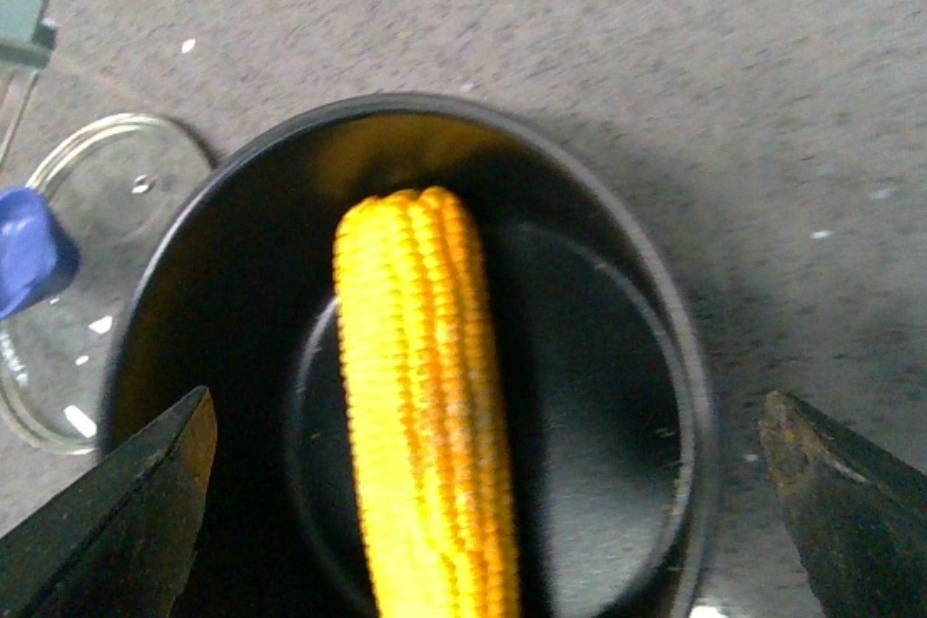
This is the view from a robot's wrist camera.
With a horizontal ruler's zero at the left edge of the photo, which has the larger reading, the lid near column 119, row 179 or the corn? -> The corn
For the corn and the lid to be equally far from the camera by moving only the lid, should the lid go toward the camera or away from the camera? -> Toward the camera
To move the view from the lid over to the corn, should the frame pan right or left? -> Right
